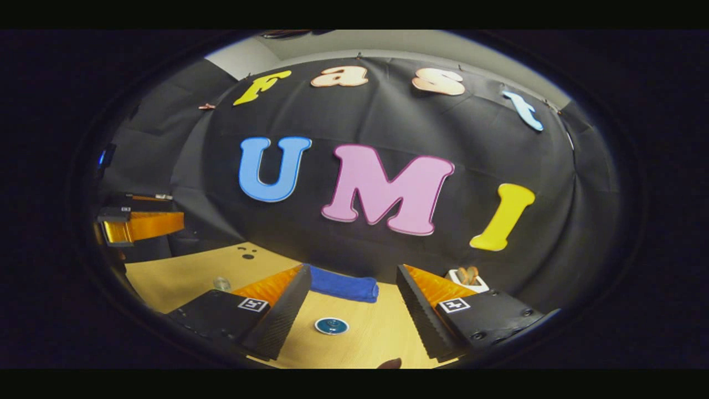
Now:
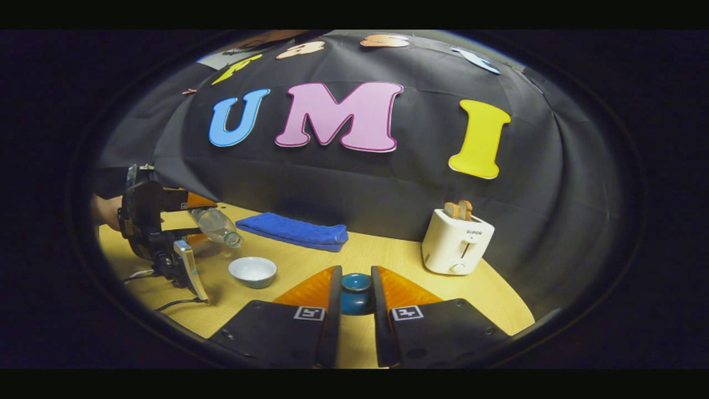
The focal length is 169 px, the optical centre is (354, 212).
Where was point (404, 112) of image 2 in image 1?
[448, 196]
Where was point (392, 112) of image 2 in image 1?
[438, 198]
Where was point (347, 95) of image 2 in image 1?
[399, 172]
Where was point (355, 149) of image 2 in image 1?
[398, 231]
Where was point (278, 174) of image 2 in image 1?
[321, 237]
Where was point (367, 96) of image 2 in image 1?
[419, 176]
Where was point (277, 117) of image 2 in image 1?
[319, 177]
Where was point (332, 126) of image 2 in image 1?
[381, 207]
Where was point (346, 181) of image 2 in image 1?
[386, 253]
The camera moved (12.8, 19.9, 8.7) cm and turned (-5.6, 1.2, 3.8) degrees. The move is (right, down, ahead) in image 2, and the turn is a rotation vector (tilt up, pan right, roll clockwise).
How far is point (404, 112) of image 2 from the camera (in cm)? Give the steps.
In image 1: (448, 196)
Lens distortion: too large to triangulate
Depth by eye: about 36.0 cm
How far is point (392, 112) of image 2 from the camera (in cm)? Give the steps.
In image 1: (438, 198)
Lens distortion: too large to triangulate
Depth by eye: about 36.7 cm
